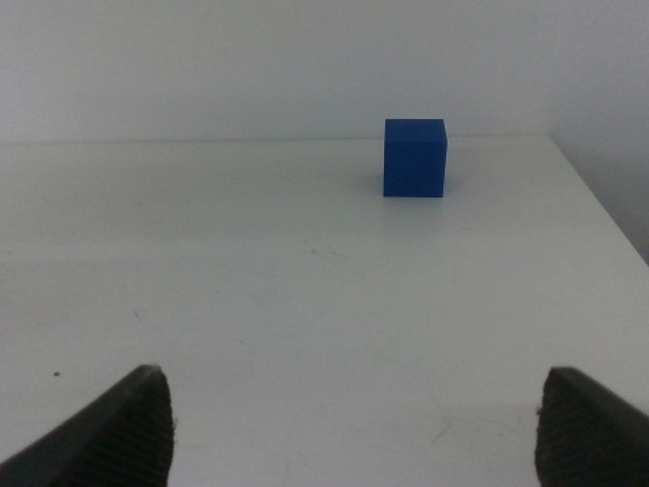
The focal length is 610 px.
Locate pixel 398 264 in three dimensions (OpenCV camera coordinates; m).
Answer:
(0.052, 0.015, 0.429)

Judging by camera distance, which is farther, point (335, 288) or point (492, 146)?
point (492, 146)

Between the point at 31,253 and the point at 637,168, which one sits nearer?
the point at 31,253

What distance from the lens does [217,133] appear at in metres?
0.646

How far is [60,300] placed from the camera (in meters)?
0.401

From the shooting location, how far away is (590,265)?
420mm

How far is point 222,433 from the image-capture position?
30.1cm

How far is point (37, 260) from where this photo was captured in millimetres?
446

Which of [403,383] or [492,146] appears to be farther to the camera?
[492,146]

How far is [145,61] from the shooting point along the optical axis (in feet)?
1.999

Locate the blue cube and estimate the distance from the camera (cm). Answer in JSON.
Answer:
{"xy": [414, 157], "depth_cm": 49.8}

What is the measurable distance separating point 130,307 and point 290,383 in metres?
0.129

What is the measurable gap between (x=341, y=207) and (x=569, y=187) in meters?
0.198

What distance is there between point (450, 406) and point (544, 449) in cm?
20.3

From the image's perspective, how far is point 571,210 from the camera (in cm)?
49.0

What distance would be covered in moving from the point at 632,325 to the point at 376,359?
0.507 feet

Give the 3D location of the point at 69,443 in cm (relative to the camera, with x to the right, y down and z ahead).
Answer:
(-3.6, 2.8, 8.5)

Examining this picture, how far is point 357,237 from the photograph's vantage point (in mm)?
463
